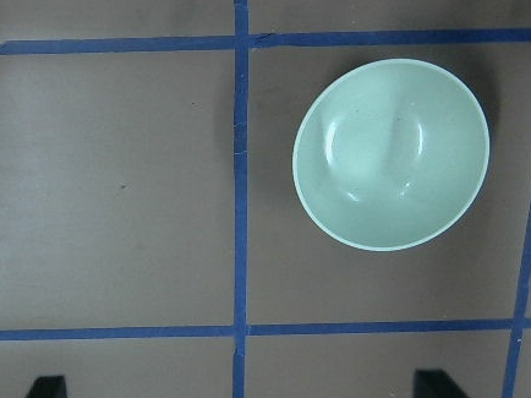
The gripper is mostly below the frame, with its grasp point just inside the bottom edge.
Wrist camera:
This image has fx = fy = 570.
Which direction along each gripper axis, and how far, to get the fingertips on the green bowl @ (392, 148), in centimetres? 14.1 right, 5.0 up, 29.0 forward
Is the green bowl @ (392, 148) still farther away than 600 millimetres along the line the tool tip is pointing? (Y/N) N
